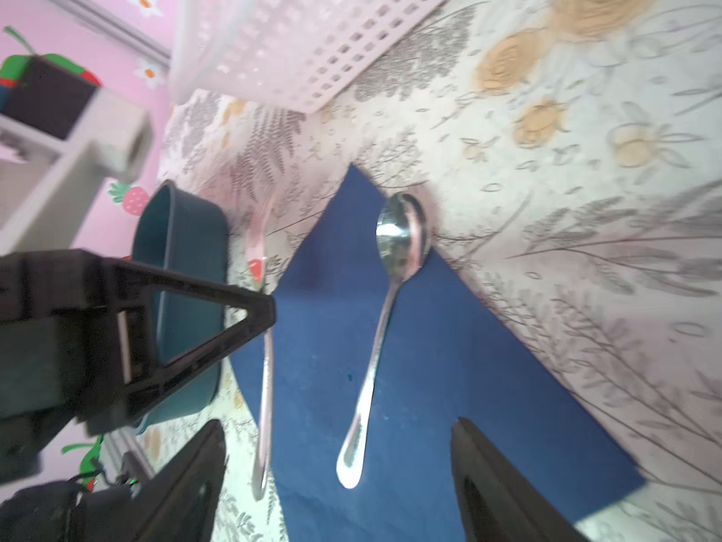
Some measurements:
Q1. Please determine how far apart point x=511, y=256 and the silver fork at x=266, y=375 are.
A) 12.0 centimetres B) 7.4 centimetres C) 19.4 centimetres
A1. C

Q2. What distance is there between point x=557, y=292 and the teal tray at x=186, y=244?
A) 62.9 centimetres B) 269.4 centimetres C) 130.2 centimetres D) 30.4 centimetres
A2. D

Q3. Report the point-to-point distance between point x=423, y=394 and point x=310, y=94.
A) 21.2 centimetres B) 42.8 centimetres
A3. A

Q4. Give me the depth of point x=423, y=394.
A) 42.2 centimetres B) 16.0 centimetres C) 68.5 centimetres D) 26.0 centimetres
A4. B

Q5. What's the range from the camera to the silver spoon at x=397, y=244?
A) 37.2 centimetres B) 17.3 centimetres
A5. B

